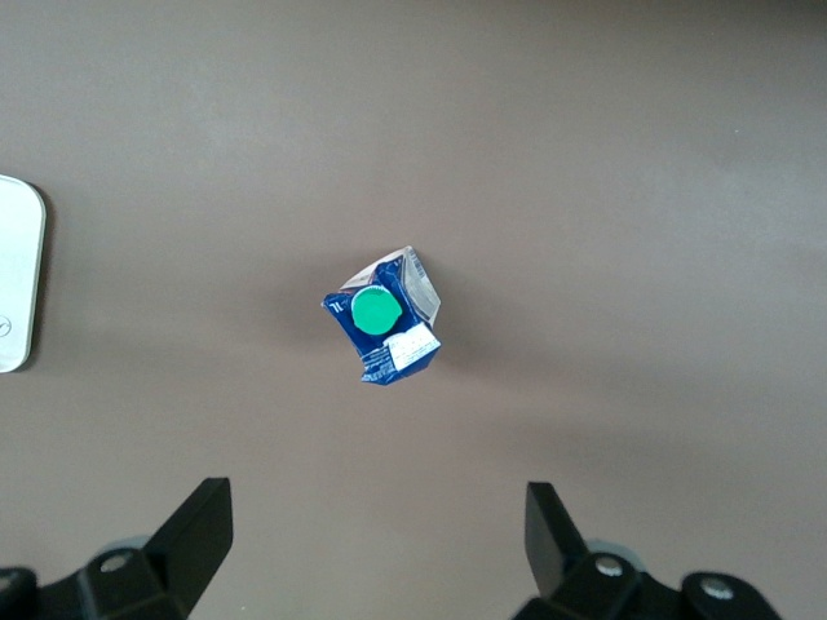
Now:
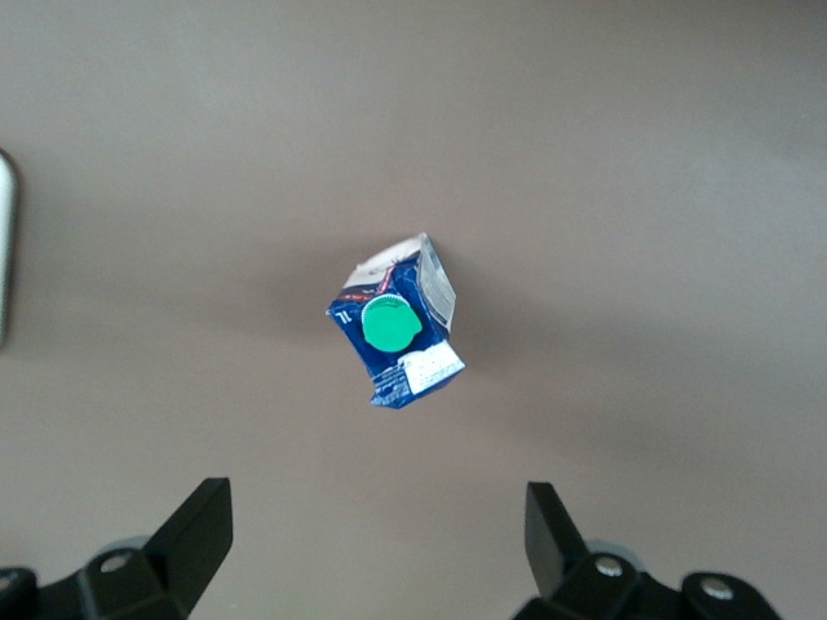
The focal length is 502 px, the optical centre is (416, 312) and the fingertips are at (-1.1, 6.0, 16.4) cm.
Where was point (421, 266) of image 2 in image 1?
[406, 270]
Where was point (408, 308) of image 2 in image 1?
[390, 295]
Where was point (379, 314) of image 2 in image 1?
[365, 301]
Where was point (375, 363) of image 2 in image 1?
[364, 345]
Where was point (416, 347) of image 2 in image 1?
[398, 330]
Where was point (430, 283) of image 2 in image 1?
[415, 287]
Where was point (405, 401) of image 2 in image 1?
[391, 378]
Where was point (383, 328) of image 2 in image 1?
[369, 314]
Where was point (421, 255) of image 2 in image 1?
[405, 260]
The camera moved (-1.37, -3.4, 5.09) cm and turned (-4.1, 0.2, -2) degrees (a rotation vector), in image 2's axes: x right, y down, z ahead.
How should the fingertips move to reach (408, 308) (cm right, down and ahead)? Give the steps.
In image 1: (390, 295)
Lens distortion: small
Without the rotation = (390, 295) rotated by (4.1, -0.2, 2) degrees = (389, 258)
Shift in y = 258 - 308 = -50 px
Pixels from centre = 258 - 312 = -54 px
Depth = (focal length * move down - pixels from centre * move ahead) / shift = (502 * (-3.4) - (-54) * 5.09) / (-50) = (-1706.8 - (-274.86)) / (-50) = -1431.94 / (-50) = 28.6 cm
Right of the camera = (x - centre x) * depth / focal length = (408 - 416) * 28.6 / 502 = -0.5 cm
Down from the camera = (y - centre y) * depth / focal length = (308 - 312) * 28.6 / 502 = -0.2 cm
From the fingertips = (right, down, depth) - fingertips = (-0.5, -0.2, 28.6) - (-1.1, 6.0, 16.4) = (0.6, -6.2, 12.2) cm
Between the fingers? no
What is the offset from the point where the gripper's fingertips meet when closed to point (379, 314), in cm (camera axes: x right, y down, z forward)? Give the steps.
In image 1: (365, 301)
Lens distortion: small
Without the rotation = (365, 301) rotated by (4.1, -0.2, 2) degrees = (364, 263)
Shift in y = 263 - 314 = -51 px
Pixels from centre = 263 - 312 = -49 px
Depth = (focal length * move down - pixels from centre * move ahead) / shift = (502 * (-3.4) - (-49) * 5.09) / (-51) = (-1706.8 - (-249.41)) / (-51) = -1457.39 / (-51) = 28.6 cm
Right of the camera = (x - centre x) * depth / focal length = (379 - 416) * 28.6 / 502 = -2.1 cm
Down from the camera = (y - centre y) * depth / focal length = (314 - 312) * 28.6 / 502 = 0.1 cm
From the fingertips = (right, down, depth) - fingertips = (-2.1, 0.1, 28.6) - (-1.1, 6.0, 16.4) = (-1.0, -5.9, 12.2) cm
Between the fingers? no
